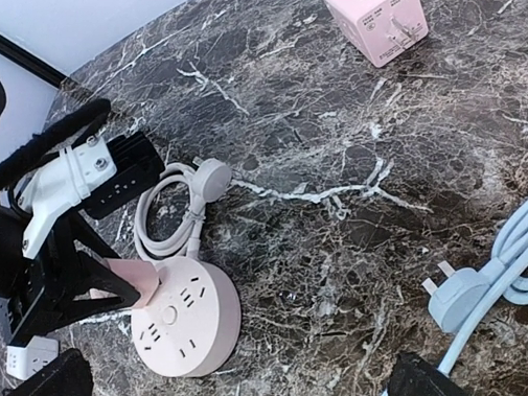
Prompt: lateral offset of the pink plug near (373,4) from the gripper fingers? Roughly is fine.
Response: 97 mm right.

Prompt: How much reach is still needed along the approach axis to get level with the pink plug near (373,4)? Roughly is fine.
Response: 204 mm.

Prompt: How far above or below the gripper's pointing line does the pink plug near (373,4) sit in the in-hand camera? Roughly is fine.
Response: 116 mm up.

